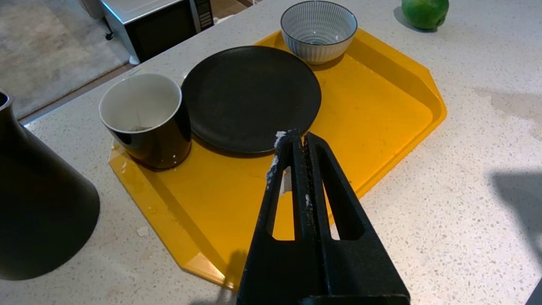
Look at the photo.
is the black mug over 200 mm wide No
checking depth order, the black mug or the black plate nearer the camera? black mug
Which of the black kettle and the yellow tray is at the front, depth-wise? black kettle
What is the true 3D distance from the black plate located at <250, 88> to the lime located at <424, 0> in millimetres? 336
